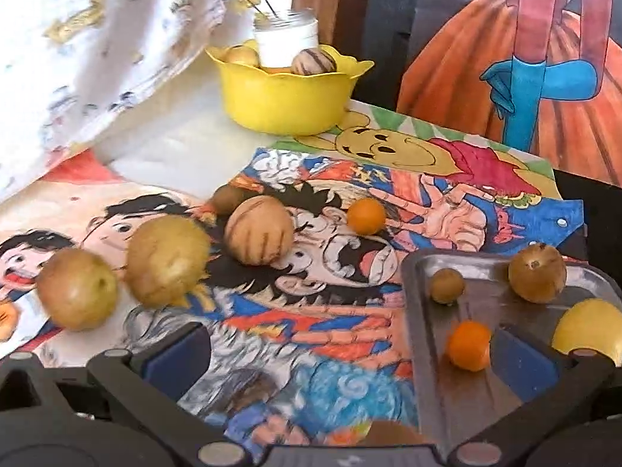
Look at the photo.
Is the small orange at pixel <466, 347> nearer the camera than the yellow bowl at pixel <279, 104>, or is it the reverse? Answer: The small orange.
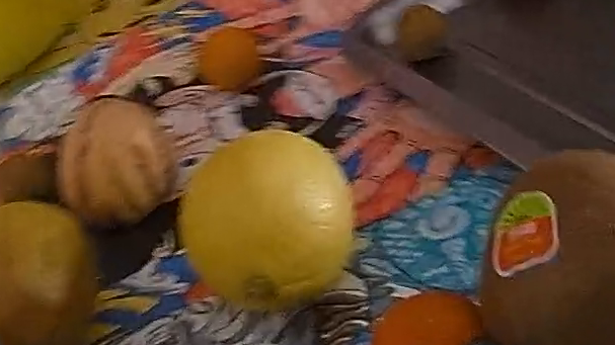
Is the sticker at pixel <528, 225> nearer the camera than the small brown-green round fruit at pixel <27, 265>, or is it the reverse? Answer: The sticker.
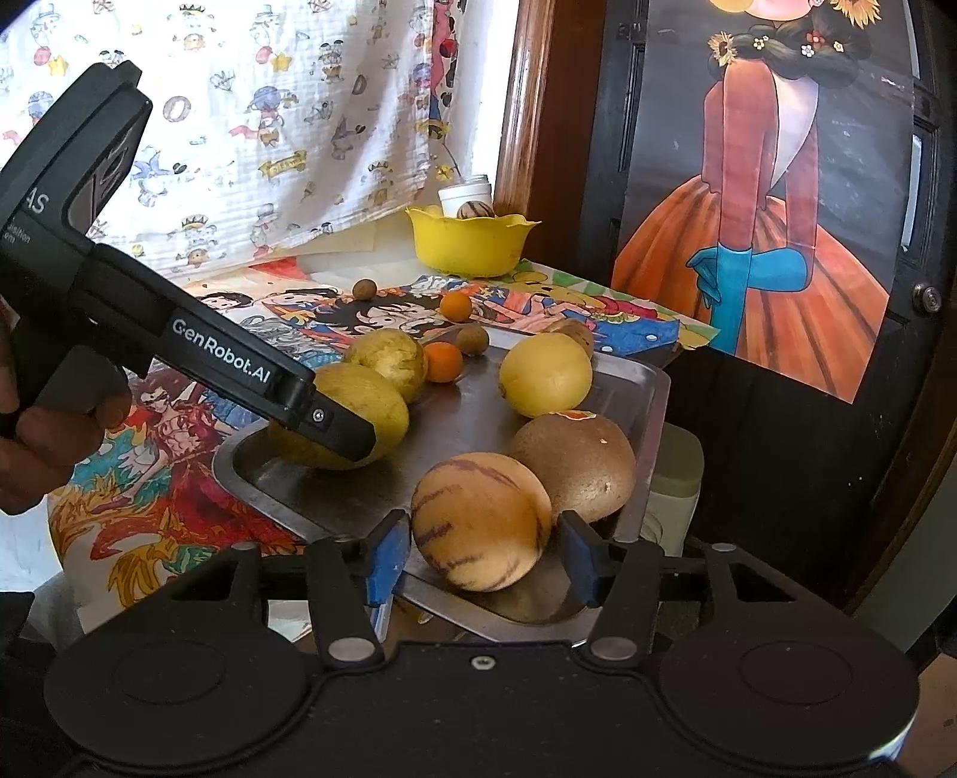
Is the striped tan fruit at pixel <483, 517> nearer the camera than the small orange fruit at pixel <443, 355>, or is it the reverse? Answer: The striped tan fruit.
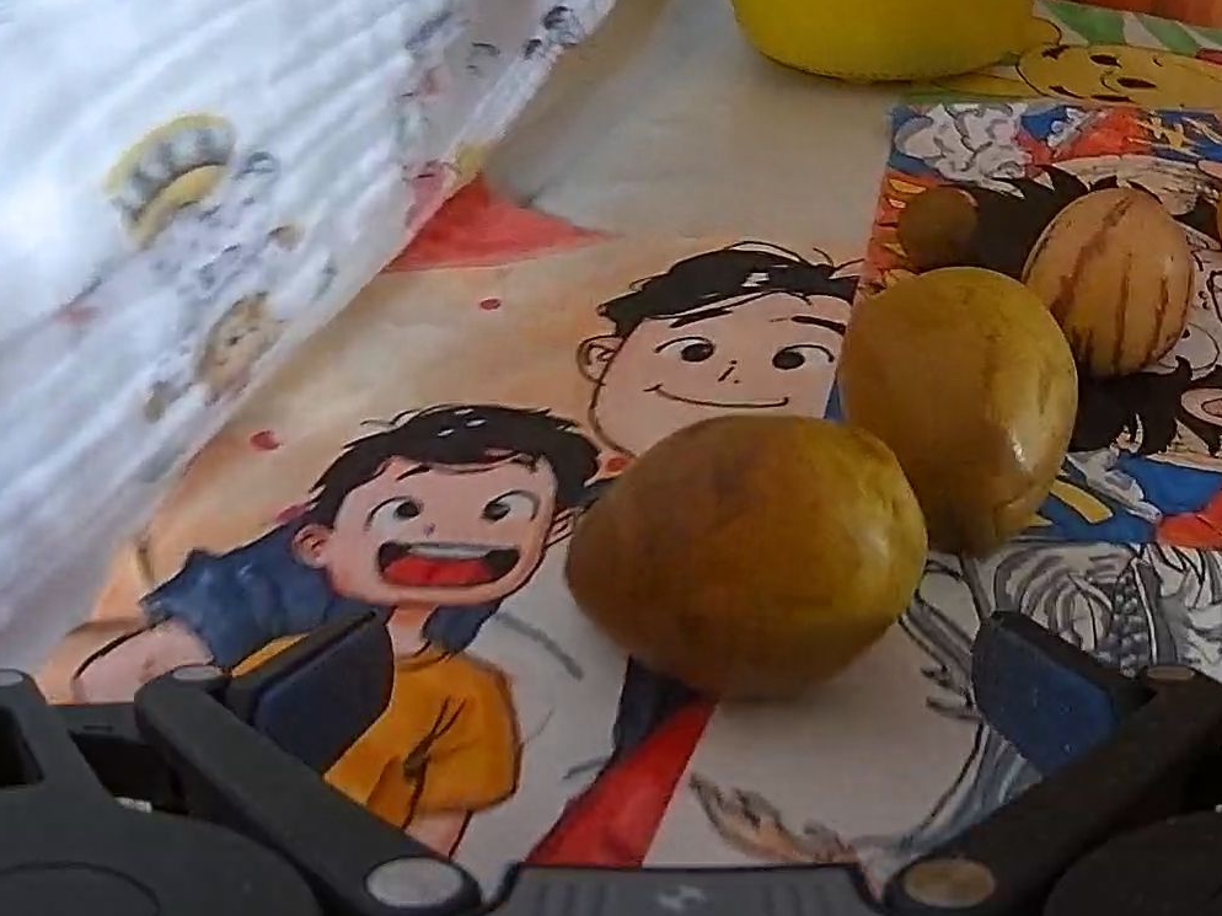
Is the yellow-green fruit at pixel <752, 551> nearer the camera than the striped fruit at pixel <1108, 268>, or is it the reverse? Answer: The yellow-green fruit.
